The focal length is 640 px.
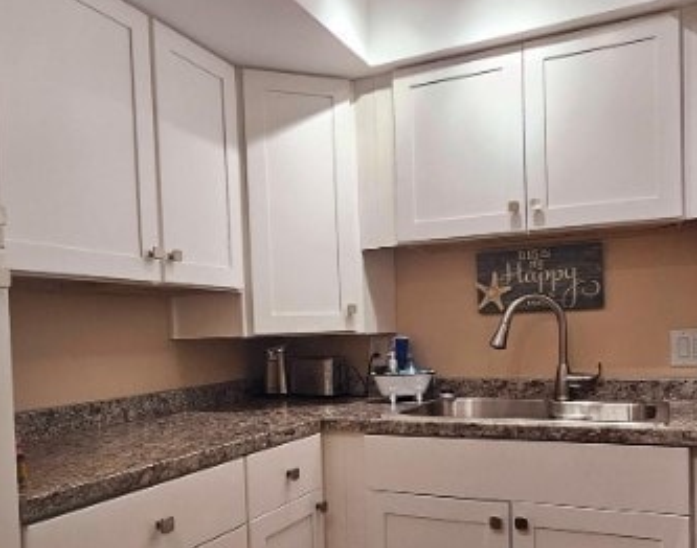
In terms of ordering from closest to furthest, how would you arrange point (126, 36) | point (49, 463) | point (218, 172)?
point (49, 463)
point (126, 36)
point (218, 172)

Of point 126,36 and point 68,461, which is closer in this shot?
point 68,461

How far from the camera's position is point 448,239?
225 centimetres

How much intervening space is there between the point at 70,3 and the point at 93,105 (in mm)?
230

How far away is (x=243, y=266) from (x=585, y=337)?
121 centimetres

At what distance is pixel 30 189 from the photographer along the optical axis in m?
1.46

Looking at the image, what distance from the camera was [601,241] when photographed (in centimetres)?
225

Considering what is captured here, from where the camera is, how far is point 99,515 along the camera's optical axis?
3.88 ft

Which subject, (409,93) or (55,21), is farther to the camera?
(409,93)

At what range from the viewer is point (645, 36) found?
198 cm

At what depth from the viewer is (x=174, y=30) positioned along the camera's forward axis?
76.8 inches

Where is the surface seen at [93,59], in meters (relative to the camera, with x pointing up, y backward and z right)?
(0.52, -1.66, -0.63)

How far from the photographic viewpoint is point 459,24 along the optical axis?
7.18ft

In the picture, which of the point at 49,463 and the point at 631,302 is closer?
the point at 49,463

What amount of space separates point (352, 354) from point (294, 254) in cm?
56

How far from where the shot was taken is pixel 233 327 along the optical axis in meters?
2.14

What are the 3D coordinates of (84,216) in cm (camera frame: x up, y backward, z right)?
(13, -160, -64)

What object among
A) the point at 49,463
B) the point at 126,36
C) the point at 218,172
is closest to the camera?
the point at 49,463

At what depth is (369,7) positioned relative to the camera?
232 centimetres

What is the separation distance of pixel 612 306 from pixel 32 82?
1.86 m

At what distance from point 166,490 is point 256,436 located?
0.35 meters

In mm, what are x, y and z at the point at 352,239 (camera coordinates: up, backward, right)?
(117, -2376, 17)

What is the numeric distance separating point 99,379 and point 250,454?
23.5 inches
